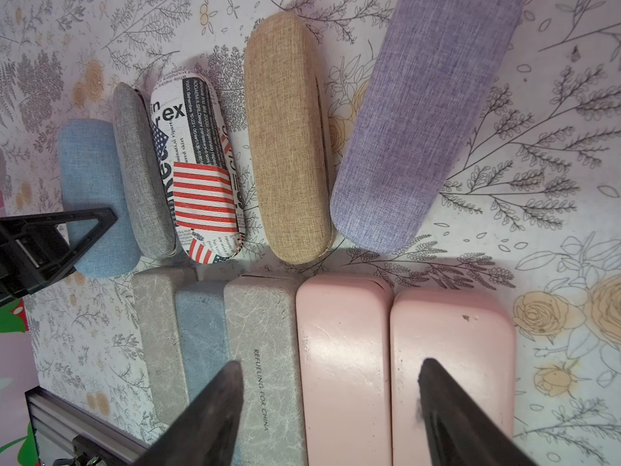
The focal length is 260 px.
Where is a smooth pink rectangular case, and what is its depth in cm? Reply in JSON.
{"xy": [345, 342], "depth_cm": 18.6}
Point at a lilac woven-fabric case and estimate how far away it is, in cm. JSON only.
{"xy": [424, 121], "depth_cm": 14.8}
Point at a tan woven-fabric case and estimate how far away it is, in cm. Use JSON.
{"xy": [288, 140], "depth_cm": 18.1}
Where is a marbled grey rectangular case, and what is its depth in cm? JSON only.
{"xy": [264, 323], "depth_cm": 20.7}
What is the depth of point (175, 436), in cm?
6.3
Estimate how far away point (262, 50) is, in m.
0.182
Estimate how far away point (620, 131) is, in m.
0.138
